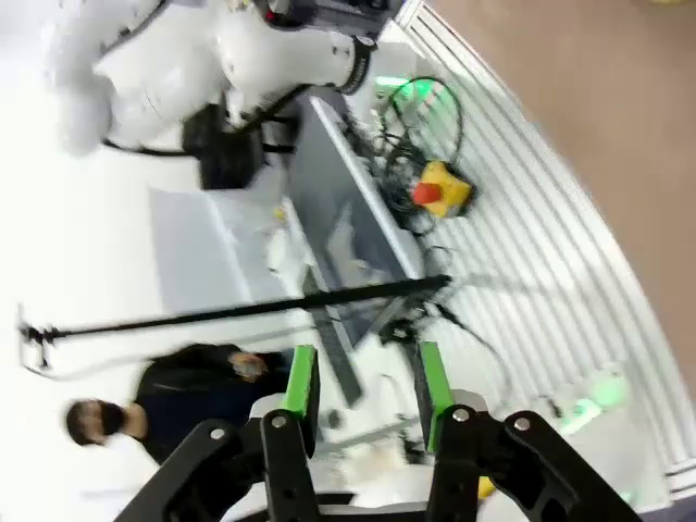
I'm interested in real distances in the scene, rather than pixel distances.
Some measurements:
The direct distance between point x=82, y=387 and point x=58, y=385 works out to 13.4 cm.
Relative to the camera, point x=82, y=387 sits at a depth of 153.4 cm.
Measured from the camera, point x=29, y=293 is 171.6 cm away.
Between point x=58, y=385 and point x=469, y=26, the one closer to the camera is point x=469, y=26.
Along the camera's viewing axis, point x=370, y=276 is 87.3 cm out.
The scene depth at point x=447, y=160 is 71.9 cm.
Relative to the camera, point x=335, y=372 sits at a depth of 110.4 cm.
